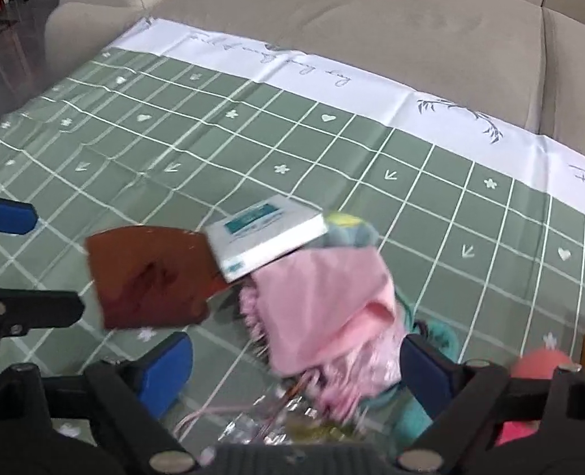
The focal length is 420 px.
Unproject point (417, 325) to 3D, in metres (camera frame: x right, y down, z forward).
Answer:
(0.085, 0.060, 0.275)

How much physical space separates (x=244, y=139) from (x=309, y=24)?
29.7 centimetres

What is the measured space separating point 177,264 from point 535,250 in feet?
1.02

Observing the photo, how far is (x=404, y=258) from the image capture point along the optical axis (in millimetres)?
335

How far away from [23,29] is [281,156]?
84.66 inches

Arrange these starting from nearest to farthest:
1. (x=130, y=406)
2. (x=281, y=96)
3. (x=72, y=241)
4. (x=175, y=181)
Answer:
(x=130, y=406) → (x=72, y=241) → (x=175, y=181) → (x=281, y=96)

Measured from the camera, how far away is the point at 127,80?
501 mm

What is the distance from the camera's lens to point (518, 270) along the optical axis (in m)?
0.33

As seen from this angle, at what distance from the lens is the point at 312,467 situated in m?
0.06

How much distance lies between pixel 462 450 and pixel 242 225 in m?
0.24

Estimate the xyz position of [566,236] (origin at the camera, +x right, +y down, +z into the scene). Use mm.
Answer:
(266, -2, 350)

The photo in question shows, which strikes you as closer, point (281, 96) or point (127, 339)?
point (127, 339)

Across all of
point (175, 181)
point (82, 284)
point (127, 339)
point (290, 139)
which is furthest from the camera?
point (290, 139)

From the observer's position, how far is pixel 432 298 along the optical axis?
31.2 cm

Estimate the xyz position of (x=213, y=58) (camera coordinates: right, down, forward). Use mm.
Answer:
(-107, -241, 528)

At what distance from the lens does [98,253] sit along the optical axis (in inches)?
13.00

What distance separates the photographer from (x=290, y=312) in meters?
0.24

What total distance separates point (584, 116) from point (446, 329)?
1.476 feet

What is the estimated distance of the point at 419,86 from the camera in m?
0.50

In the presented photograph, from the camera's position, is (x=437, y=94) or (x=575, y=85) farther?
(x=575, y=85)

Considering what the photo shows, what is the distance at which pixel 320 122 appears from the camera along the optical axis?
1.451 feet

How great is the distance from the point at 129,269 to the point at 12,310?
0.612 ft

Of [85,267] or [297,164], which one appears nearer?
[85,267]
